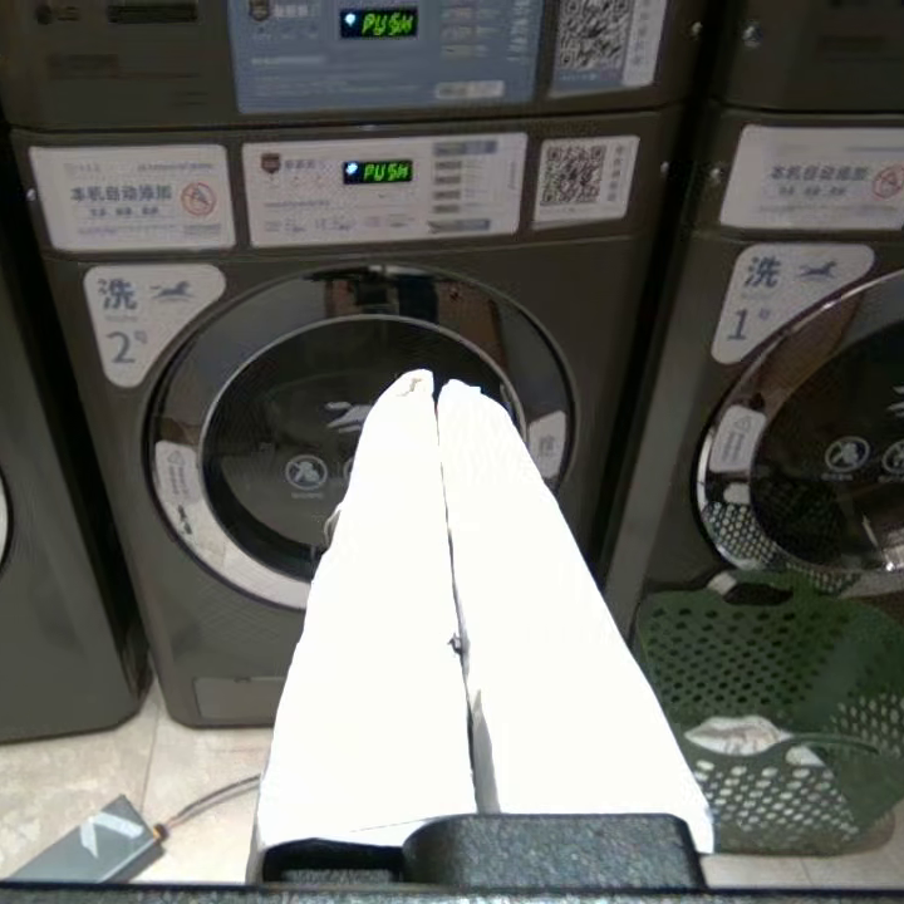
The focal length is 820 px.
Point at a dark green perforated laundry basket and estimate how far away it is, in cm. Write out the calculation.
Position in the image: (757, 648)
Edges: (750, 573), (862, 846)
Apparent size = √((862 − 750)² + (846 − 573)²) = 295 px
Real size ≈ 42.2 cm
Depth = focal length × real size / apparent size = 820 × 42.2 / 295 = 117.3 cm
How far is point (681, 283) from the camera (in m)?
0.94
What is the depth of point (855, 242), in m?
0.88
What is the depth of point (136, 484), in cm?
104.6
